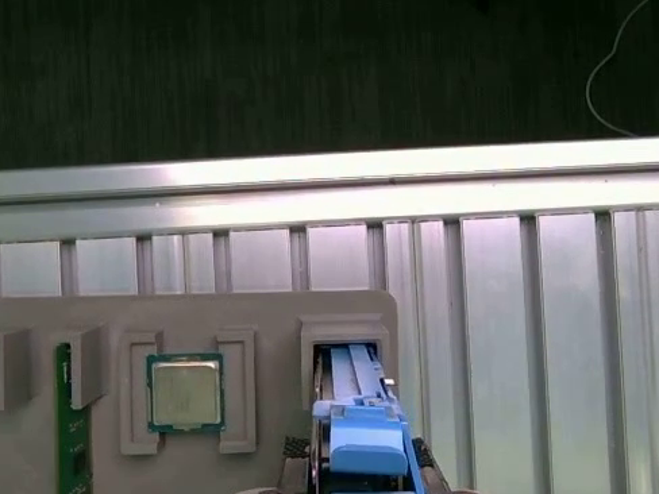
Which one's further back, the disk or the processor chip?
the processor chip
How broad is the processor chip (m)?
about 0.036 meters
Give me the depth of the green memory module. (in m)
about 0.247 meters
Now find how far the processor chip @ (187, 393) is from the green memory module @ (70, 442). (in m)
about 0.058 meters
